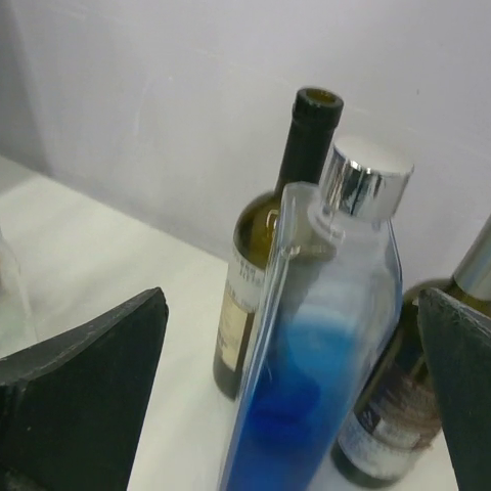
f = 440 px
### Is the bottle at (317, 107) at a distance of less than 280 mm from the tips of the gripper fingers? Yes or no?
Yes

